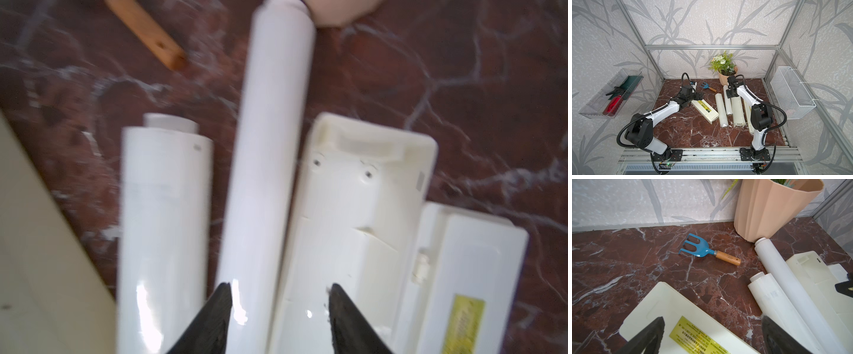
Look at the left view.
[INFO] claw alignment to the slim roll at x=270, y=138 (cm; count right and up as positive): [-0.8, 4.3]
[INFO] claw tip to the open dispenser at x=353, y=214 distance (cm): 14.1
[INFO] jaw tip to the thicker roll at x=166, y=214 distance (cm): 10.9
